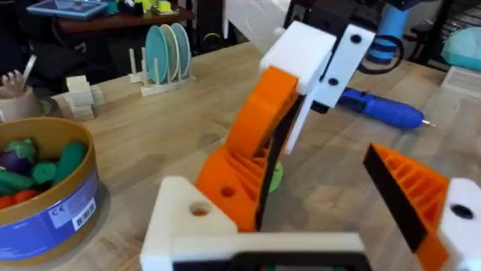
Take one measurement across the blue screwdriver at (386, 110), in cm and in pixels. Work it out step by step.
True size ≈ 4.2 cm
Opposite edges: (383, 121), (390, 100)
Size in pixels = √((390 - 383)² + (121 - 100)²) = 22 px
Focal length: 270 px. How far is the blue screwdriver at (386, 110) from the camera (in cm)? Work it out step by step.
Distance from the camera = focal length × true size / size in pixels = 270 × 4.2 / 22 = 51.5 cm
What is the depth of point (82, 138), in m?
0.315
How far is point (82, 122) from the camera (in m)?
0.481
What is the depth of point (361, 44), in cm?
18.2
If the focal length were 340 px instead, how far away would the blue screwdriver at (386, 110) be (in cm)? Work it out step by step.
Distance from the camera = focal length × true size / size in pixels = 340 × 4.2 / 22 = 64.9 cm
